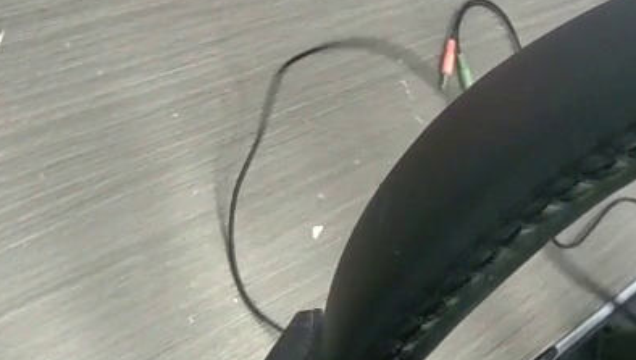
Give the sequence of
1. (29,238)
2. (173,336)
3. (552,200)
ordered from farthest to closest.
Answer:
(173,336) > (29,238) > (552,200)

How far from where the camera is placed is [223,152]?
49.4cm

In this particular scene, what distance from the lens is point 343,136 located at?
0.55m

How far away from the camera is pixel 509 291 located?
61.6 cm

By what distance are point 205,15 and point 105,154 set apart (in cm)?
12.7

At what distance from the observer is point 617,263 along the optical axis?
70.5cm

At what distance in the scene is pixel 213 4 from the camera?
51.2cm

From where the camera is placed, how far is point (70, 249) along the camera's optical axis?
16.88 inches

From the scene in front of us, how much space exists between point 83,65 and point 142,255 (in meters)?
0.13

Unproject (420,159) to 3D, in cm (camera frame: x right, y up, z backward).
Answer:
(1.4, 0.3, -9.2)

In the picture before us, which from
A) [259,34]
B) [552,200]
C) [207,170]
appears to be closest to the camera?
[552,200]

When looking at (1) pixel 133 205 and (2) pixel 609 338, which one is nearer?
(1) pixel 133 205

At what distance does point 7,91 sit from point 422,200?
15.68 inches

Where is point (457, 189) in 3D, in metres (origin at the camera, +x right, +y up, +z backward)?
(0.017, -0.001, -0.082)

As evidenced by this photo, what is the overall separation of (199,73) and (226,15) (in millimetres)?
51

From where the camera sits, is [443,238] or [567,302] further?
[567,302]

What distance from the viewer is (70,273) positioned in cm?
42.6

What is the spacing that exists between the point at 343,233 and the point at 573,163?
18.11 inches

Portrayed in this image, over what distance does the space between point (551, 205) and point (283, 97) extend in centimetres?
45.9

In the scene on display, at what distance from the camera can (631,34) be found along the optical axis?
3.11 inches

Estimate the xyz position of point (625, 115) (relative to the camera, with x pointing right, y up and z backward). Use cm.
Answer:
(3.3, 0.7, -7.3)

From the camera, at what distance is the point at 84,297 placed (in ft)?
1.40

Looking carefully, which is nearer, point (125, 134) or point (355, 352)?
point (355, 352)
